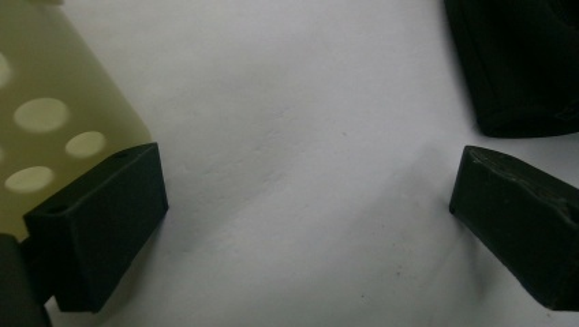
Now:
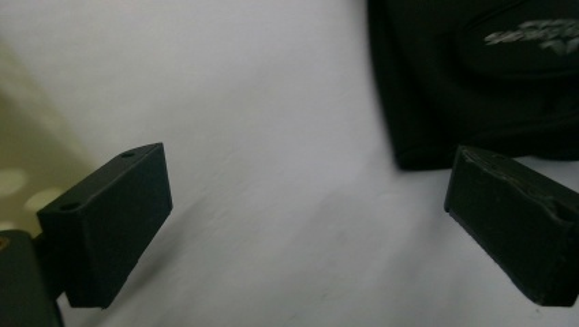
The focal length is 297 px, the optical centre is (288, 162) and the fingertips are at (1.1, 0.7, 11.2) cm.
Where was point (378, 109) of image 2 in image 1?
[454, 68]
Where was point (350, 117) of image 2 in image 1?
[421, 76]
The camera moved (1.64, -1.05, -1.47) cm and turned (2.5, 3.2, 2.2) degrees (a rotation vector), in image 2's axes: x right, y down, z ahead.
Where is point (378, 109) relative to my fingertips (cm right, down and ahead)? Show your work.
Same point in image 1: (454, 68)
Lens distortion: small
Corrected for the turn = (454, 68) rotated by (-2.5, -3.2, -2.2) degrees = (428, 79)
Parallax in x = 428 - 378 = 50 px
Pixels from centre = 428 - 288 = 140 px
Depth = (focal length * move right - pixels from centre * move ahead) / parallax = (297 * 1.64 - 140 * (-1.47)) / 50 = (487.08 - (-205.8)) / 50 = 692.88 / 50 = 13.9 cm
Right of the camera = (x - centre x) * depth / focal length = (378 - 288) * 13.9 / 297 = 4.2 cm
Down from the camera = (y - centre y) * depth / focal length = (109 - 162) * 13.9 / 297 = -2.5 cm
From the fingertips = (right, down, depth) - fingertips = (4.2, -2.5, 13.9) - (1.1, 0.7, 11.2) = (3.1, -3.2, 2.7) cm
Would closing now pinch that exact spot? no
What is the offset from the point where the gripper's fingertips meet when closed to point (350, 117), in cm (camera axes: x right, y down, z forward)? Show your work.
Same point in image 1: (421, 76)
Lens distortion: small
Corrected for the turn = (421, 76) rotated by (-2.5, -3.2, -2.2) degrees = (397, 87)
Parallax in x = 397 - 350 = 47 px
Pixels from centre = 397 - 288 = 109 px
Depth = (focal length * move right - pixels from centre * move ahead) / parallax = (297 * 1.64 - 109 * (-1.47)) / 47 = (487.08 - (-160.23)) / 47 = 647.31 / 47 = 13.8 cm
Right of the camera = (x - centre x) * depth / focal length = (350 - 288) * 13.8 / 297 = 2.9 cm
Down from the camera = (y - centre y) * depth / focal length = (117 - 162) * 13.8 / 297 = -2.1 cm
From the fingertips = (right, down, depth) - fingertips = (2.9, -2.1, 13.8) - (1.1, 0.7, 11.2) = (1.8, -2.8, 2.6) cm
Would closing now pinch that exact spot? no
